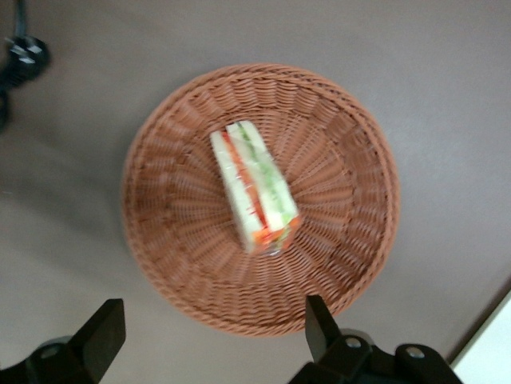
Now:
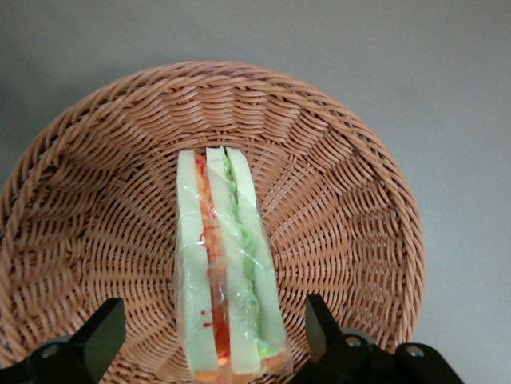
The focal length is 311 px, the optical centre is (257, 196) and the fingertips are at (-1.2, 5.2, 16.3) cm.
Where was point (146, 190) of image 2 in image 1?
[197, 165]
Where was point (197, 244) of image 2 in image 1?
[236, 178]
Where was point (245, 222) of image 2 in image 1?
[261, 160]
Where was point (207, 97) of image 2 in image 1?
[216, 93]
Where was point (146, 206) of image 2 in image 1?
[200, 175]
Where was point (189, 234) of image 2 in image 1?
[230, 175]
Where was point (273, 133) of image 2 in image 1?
[266, 101]
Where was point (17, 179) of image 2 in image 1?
[126, 176]
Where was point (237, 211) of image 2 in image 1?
[255, 156]
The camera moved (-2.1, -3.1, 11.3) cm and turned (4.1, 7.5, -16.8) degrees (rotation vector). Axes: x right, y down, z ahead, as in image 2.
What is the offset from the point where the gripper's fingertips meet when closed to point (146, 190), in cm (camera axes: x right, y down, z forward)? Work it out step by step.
Match in image 1: (197, 165)
Lens distortion: small
Without the rotation = (197, 165) rotated by (-4.1, -7.5, 16.8) degrees = (163, 164)
Disparity in y = 164 − 190 = -26 px
Pixels from centre = 164 − 196 = -32 px
Depth = (focal length × move down − pixels from centre × move ahead) / disparity = (311 × (-3.1) − (-32) × 11.3) / (-26) = (-964.1 − (-361.6)) / (-26) = -602.5 / (-26) = 23.2 cm
Right of the camera = (x − centre x) × depth / focal length = (146 − 257) × 23.2 / 311 = -8.3 cm
Down from the camera = (y − centre y) × depth / focal length = (190 − 196) × 23.2 / 311 = -0.4 cm
Offset = (right, down, depth) − fingertips = (-8.3, -0.4, 23.2) − (-1.2, 5.2, 16.3) = (-7.1, -5.6, 6.9) cm
Would closing now pinch that exact spot? no
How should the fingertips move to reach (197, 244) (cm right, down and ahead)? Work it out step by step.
Match in image 1: (236, 178)
Lens distortion: small
Without the rotation = (236, 178) rotated by (-4.1, -7.5, 16.8) degrees = (198, 189)
Disparity in y = 189 − 244 = -55 px
Pixels from centre = 189 − 196 = -7 px
Depth = (focal length × move down − pixels from centre × move ahead) / disparity = (311 × (-3.1) − (-7) × 11.3) / (-55) = (-964.1 − (-79.1)) / (-55) = -885 / (-55) = 16.1 cm
Right of the camera = (x − centre x) × depth / focal length = (197 − 257) × 16.1 / 311 = -3.1 cm
Down from the camera = (y − centre y) × depth / focal length = (244 − 196) × 16.1 / 311 = 2.5 cm
Offset = (right, down, depth) − fingertips = (-3.1, 2.5, 16.1) − (-1.2, 5.2, 16.3) = (-1.9, -2.7, -0.2) cm
Would closing now pinch that exact spot? no
